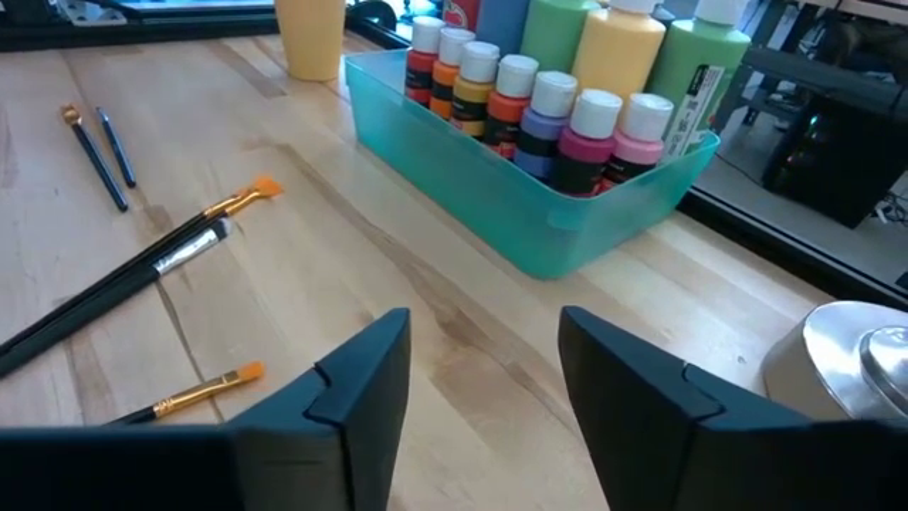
For the fingertips to be even with the silver ferrule at (206, 240), the arm must advance 16.7 centimeters.
Relative to my fingers, the thin paintbrush at (250, 371) is on my left.
To reach the dark handle at (33, 348), the hand has to go left.
The remaining forward travel before the fingers are even with the thin paintbrush at (250, 371) is 8.5 centimeters.
Horizontally, the silver ferrule at (206, 240) is offset from the gripper to the left.
